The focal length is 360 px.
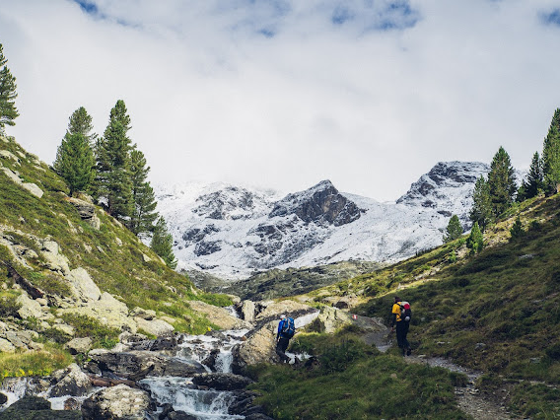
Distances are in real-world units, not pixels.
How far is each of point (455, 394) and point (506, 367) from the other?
290 centimetres

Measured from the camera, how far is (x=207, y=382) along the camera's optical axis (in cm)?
2077

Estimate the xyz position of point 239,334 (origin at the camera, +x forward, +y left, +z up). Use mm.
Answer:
(36386, 4213, -12758)

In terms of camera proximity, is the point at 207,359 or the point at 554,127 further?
the point at 554,127

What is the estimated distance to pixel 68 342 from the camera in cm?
2119

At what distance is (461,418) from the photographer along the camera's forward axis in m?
12.0

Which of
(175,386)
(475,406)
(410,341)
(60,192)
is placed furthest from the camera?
(60,192)

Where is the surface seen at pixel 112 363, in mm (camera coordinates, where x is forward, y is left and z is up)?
(21196, 10082, -9238)

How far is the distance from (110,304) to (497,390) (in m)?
27.5

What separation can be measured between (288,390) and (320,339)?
33.9ft

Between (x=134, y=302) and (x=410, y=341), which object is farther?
(x=134, y=302)

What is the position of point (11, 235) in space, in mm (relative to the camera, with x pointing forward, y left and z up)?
(27294, 21049, -1968)

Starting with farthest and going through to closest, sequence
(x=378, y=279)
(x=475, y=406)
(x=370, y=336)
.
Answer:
(x=378, y=279), (x=370, y=336), (x=475, y=406)

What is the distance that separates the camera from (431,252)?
76.5 meters

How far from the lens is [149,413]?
16.0m

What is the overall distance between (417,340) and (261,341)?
10.6 metres

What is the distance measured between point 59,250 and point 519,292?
35729mm

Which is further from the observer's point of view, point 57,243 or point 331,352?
point 57,243

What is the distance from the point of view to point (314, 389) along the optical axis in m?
18.3

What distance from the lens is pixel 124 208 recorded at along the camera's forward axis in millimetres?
56654

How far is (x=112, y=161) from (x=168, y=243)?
21.5m

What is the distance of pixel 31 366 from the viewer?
1720 centimetres

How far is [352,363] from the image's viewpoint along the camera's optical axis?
68.2 ft
